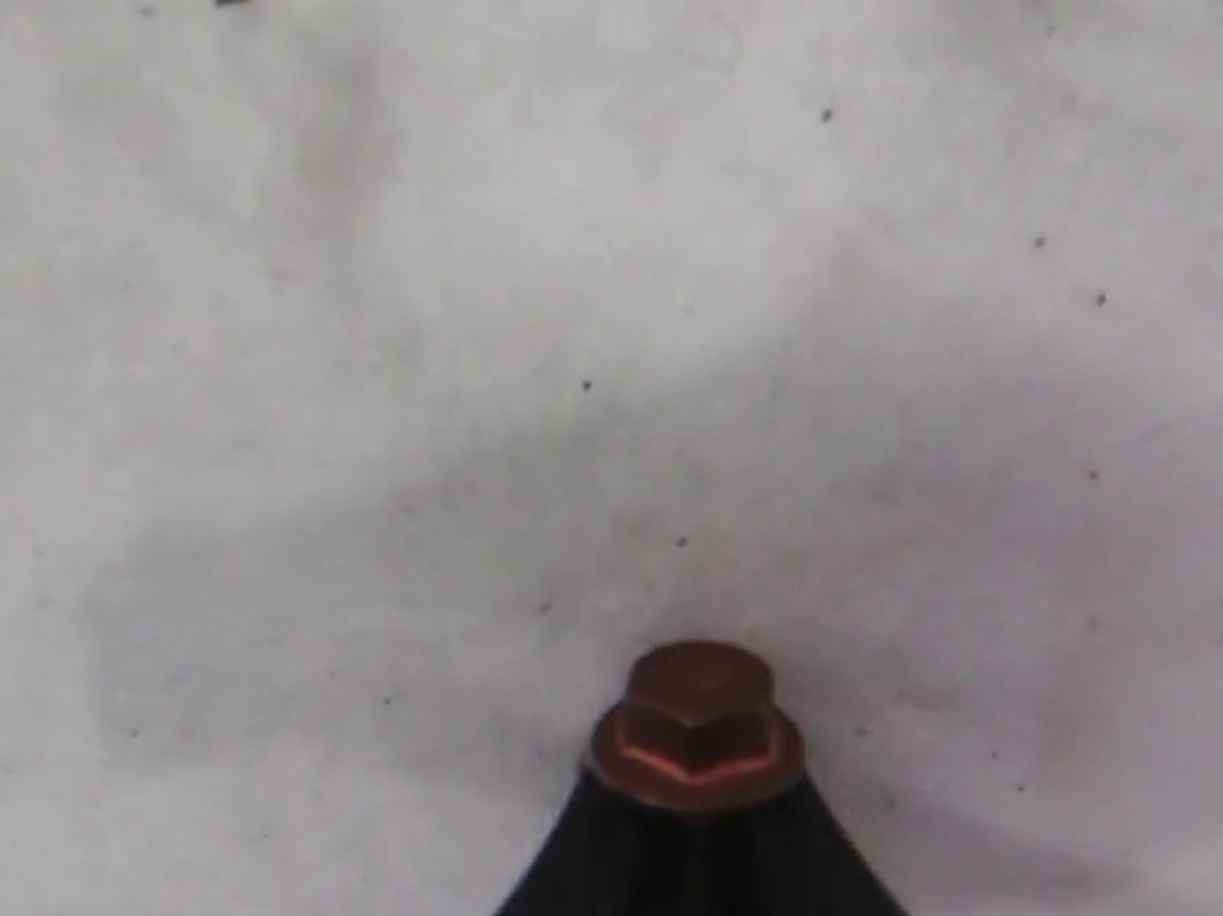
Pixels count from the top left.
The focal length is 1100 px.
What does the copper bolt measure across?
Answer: 2.0 cm
